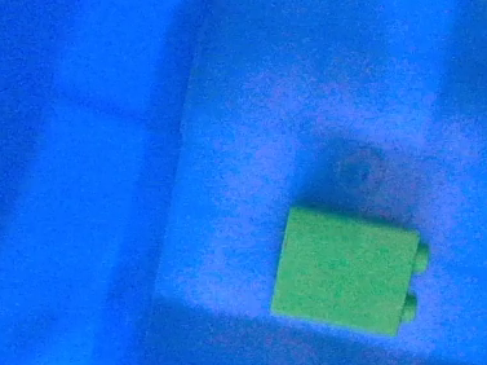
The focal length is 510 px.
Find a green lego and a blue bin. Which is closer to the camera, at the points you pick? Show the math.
Green lego: at (346, 268), depth ≈ 14.7 cm
Blue bin: at (124, 93), depth ≈ 12.3 cm
Compare the depths: 12.3 < 14.7
Closer: blue bin
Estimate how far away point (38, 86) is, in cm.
8.8
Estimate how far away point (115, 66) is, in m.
0.11
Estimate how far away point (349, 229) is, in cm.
14.6
